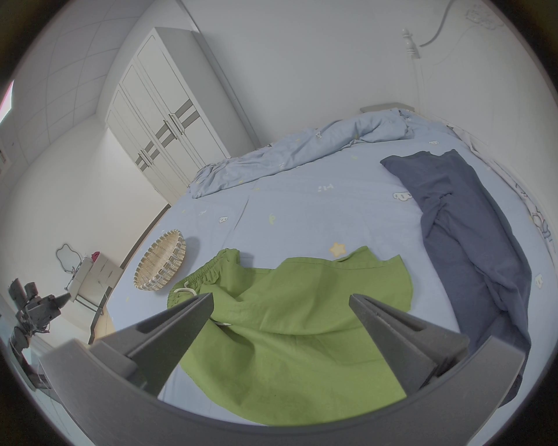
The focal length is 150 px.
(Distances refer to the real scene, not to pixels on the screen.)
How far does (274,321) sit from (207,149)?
150.3 centimetres

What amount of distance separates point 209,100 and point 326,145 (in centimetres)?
118.8

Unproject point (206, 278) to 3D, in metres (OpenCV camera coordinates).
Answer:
(-0.193, 0.148, 0.364)

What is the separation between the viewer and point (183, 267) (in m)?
0.47

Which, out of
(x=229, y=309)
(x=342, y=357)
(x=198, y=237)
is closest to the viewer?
(x=342, y=357)

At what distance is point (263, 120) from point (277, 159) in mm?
1074

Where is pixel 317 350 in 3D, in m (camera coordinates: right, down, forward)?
(0.056, 0.184, 0.175)

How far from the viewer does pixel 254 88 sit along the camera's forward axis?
46.05 inches

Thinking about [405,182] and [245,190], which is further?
[245,190]

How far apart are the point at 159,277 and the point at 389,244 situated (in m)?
0.62

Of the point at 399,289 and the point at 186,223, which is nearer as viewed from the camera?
the point at 399,289

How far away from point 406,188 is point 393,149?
260 mm

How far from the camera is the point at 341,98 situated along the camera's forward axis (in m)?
1.07

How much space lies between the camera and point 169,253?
569mm

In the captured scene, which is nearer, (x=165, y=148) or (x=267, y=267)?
(x=267, y=267)

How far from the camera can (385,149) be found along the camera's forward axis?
18.84 inches

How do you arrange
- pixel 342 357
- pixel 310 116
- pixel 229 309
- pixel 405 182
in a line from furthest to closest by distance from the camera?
pixel 310 116, pixel 405 182, pixel 229 309, pixel 342 357

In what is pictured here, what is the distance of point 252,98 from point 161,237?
4.970ft

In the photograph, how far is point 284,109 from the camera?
1.28 metres

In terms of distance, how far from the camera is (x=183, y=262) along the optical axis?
0.49 metres

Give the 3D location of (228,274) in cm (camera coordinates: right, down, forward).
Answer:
(-11.2, 11.4, 31.7)

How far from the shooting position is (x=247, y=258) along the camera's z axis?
0.38m

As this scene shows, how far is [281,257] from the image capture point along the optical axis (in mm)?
343
